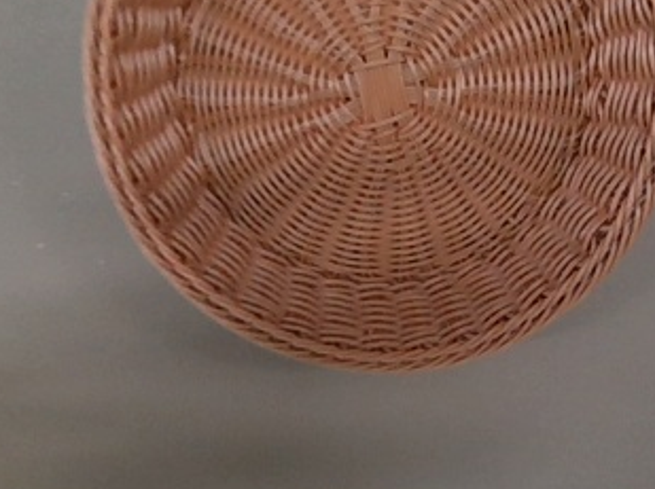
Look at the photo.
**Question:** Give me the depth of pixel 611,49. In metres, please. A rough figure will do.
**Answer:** 0.42 metres

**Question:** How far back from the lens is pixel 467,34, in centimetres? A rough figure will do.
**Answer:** 43 centimetres

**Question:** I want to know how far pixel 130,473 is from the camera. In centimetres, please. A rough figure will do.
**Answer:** 54 centimetres

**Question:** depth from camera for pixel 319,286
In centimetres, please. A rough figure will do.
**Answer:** 47 centimetres

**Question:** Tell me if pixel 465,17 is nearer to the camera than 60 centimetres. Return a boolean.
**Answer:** true

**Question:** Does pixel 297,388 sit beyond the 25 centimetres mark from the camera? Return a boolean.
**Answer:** true

